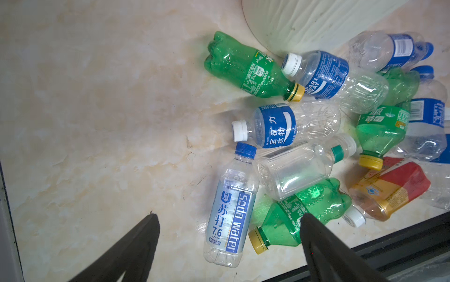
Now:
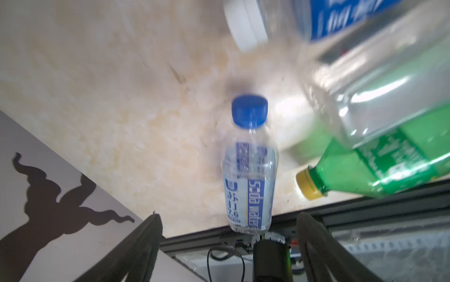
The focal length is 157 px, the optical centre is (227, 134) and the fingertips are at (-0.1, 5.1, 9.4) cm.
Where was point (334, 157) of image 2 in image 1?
[271, 216]
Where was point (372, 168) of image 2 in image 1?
[290, 219]
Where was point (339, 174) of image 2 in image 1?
[275, 227]
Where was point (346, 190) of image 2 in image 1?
[278, 241]
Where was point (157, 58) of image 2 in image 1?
[181, 130]
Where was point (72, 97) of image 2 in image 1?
[93, 129]
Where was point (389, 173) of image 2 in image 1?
[297, 223]
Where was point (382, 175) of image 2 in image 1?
[295, 224]
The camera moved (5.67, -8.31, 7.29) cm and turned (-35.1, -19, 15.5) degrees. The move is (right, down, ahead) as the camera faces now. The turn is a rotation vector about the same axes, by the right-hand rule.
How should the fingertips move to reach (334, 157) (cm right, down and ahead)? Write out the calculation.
In image 1: (271, 216)
Lens distortion: small, but non-square pixels can throw off triangulation
Depth by eye ≈ 14.7 cm
Right of the camera ≈ 9.9 cm
Down from the camera ≈ 2.0 cm
Offset = (right, down, depth) - fingertips = (9.9, 2.0, 14.7) - (-0.1, 5.1, 9.4) = (10.0, -3.1, 5.3) cm
Between the fingers? no
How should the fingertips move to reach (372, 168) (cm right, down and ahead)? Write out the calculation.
In image 1: (290, 219)
Lens distortion: small, but non-square pixels can throw off triangulation
Depth by eye ≈ 12.1 cm
Right of the camera = (x - centre x) * depth / focal length = (372 - 227) * 12.1 / 157 = 11.2 cm
Down from the camera = (y - centre y) * depth / focal length = (168 - 134) * 12.1 / 157 = 2.6 cm
Offset = (right, down, depth) - fingertips = (11.2, 2.6, 12.1) - (-0.1, 5.1, 9.4) = (11.3, -2.5, 2.7) cm
Between the fingers? no
